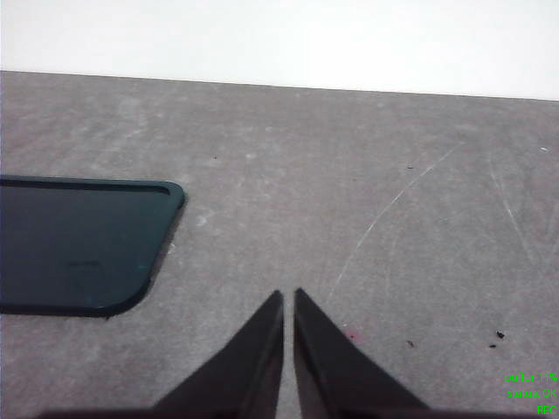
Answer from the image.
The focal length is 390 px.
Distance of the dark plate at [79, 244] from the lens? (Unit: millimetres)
approx. 312mm
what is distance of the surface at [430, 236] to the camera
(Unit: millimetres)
approx. 351mm
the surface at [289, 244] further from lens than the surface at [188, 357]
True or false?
true
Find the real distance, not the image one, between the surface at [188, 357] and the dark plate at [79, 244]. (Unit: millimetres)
approx. 142mm
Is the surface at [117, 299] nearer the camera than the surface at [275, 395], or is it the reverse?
the surface at [275, 395]
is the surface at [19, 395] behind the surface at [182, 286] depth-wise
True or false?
false
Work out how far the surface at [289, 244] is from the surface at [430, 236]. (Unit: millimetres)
approx. 127mm
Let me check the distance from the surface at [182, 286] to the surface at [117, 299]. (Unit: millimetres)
approx. 43mm
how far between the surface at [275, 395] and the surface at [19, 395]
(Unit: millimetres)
approx. 184mm
